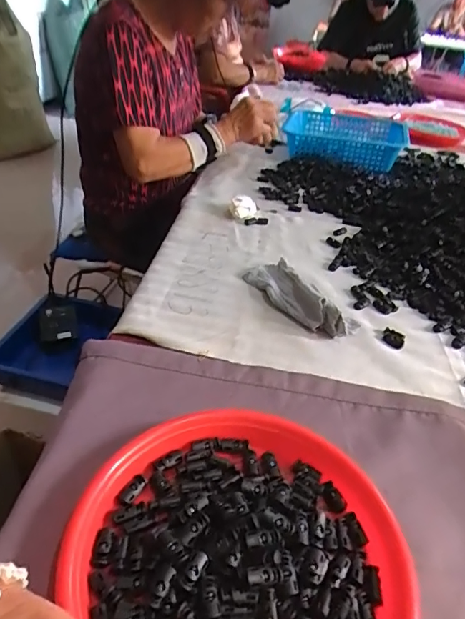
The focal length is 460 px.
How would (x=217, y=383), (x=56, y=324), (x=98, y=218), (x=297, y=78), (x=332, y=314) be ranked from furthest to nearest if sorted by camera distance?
(x=297, y=78) → (x=98, y=218) → (x=56, y=324) → (x=332, y=314) → (x=217, y=383)

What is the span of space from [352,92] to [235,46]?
49.0 centimetres

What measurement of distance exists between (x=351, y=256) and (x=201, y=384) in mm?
391

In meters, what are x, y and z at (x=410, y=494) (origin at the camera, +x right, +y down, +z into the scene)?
(0.165, 0.171, 0.426)

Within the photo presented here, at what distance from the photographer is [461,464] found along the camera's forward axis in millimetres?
445

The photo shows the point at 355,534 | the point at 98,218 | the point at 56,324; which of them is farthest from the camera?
the point at 98,218

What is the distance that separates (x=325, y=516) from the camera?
38.8 centimetres

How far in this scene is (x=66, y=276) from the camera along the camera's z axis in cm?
109.9

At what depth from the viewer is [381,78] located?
1.876 m

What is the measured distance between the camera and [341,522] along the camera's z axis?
38.8cm

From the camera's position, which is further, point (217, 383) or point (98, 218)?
point (98, 218)

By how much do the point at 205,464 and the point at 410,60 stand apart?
8.271ft

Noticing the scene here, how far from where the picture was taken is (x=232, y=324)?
602 mm

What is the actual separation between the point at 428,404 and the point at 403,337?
127 mm

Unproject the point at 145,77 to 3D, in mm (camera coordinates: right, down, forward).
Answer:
(-162, -431, 857)

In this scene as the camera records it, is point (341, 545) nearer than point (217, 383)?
Yes

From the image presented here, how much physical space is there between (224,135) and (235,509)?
785mm

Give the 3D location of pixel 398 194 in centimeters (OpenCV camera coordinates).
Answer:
(33.2, -23.1, 92.3)

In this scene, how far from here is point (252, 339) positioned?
1.917 ft

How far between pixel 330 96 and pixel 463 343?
1473 mm

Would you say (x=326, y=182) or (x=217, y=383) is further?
(x=326, y=182)

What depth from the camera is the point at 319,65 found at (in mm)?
2017

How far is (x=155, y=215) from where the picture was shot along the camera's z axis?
1093 mm
